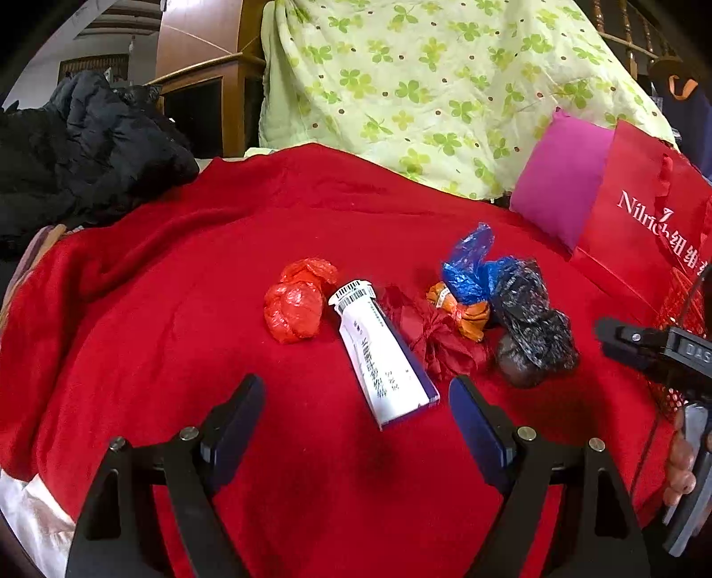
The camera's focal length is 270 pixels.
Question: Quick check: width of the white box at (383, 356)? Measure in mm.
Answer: 45 millimetres

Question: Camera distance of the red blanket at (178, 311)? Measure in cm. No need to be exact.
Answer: 25 centimetres

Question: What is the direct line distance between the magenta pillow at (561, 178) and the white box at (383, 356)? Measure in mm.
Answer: 630 millimetres

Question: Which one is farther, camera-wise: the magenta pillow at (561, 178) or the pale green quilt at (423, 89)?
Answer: the pale green quilt

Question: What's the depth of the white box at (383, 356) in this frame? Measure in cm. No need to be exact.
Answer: 19 centimetres

